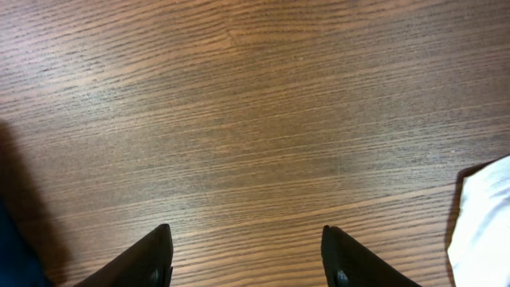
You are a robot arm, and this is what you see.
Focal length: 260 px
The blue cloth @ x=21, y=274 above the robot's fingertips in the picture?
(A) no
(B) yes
(A) no

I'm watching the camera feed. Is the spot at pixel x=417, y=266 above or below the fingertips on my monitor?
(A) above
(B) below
(B) below

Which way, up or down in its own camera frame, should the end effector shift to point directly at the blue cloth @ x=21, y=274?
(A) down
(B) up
(A) down

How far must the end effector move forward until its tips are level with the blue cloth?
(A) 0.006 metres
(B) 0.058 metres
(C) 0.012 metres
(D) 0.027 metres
(B) 0.058 metres

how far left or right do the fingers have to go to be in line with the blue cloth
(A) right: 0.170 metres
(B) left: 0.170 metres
(B) left: 0.170 metres

